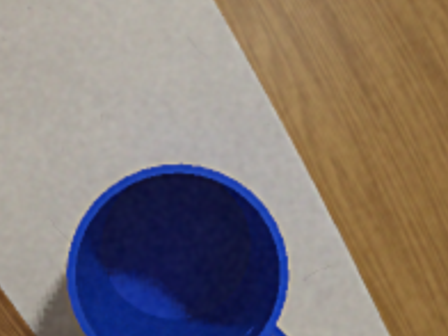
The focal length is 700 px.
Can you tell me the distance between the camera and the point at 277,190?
0.336 m

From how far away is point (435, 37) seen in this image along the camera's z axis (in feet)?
3.326

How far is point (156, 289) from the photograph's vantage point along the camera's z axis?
12.91 inches

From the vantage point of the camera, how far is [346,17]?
1003 mm

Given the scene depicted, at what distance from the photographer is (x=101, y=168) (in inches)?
12.99
